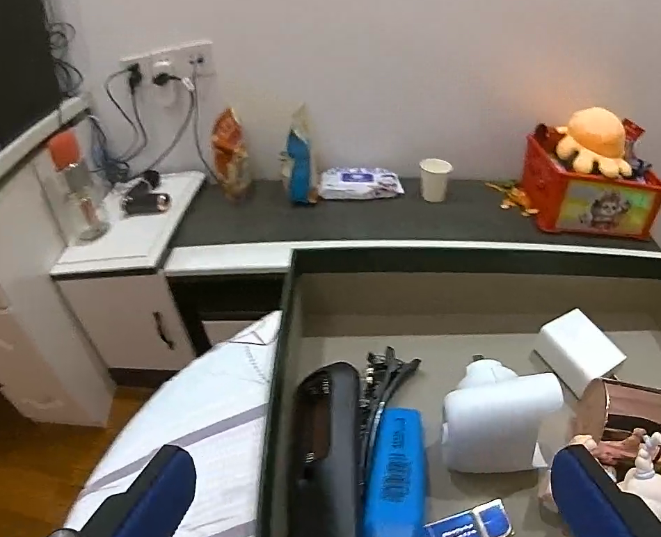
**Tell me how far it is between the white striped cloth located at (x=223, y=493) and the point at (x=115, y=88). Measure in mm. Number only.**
1090

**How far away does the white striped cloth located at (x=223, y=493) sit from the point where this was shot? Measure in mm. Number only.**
196

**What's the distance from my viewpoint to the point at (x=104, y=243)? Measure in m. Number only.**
0.891

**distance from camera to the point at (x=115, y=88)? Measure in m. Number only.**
0.954

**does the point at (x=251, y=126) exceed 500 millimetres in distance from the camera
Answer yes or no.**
Yes.

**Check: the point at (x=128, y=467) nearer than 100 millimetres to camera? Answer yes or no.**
No.

